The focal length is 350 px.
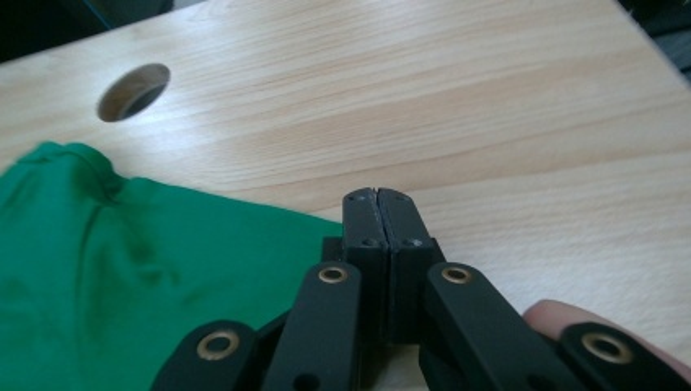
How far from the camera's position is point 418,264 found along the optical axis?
7.8 centimetres

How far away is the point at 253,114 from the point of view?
0.579 feet

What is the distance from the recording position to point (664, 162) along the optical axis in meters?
0.110

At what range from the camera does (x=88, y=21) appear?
4.204 ft

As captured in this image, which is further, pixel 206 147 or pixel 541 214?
pixel 206 147

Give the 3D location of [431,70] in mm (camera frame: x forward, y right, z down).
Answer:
(160, 39, -57)

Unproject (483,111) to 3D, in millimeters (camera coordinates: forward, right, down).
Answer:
(140, 55, -34)

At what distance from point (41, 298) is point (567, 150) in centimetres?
19.0

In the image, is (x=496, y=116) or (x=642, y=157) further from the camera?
(x=496, y=116)

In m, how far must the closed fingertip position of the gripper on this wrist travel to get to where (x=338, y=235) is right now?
0.014

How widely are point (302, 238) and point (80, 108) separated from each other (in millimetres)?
209

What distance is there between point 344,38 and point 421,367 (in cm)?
16.7

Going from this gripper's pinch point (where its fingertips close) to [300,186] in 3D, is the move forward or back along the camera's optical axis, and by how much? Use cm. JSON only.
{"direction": "forward", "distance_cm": 3.2}

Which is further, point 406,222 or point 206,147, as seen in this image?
point 206,147

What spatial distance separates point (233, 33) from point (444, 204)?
0.181 metres

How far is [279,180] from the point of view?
5.89 inches

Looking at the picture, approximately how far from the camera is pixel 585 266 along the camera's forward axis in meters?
0.101

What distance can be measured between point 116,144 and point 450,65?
7.11 inches

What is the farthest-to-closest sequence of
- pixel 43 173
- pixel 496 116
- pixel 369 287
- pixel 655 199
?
pixel 43 173 > pixel 496 116 > pixel 655 199 > pixel 369 287

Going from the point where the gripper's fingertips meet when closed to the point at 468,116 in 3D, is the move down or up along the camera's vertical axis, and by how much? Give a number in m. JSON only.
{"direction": "up", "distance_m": 0.040}

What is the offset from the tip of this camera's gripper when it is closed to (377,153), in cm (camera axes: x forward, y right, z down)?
(3.1, 0.4, -2.5)

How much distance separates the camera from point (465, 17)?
173 mm

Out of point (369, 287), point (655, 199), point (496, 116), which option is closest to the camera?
point (369, 287)

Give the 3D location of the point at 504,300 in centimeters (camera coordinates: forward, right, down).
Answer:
(6.3, 2.9, 1.9)

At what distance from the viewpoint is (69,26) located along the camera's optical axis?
4.090 ft

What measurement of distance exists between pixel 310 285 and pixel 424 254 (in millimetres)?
26

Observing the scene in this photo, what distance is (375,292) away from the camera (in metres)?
0.080
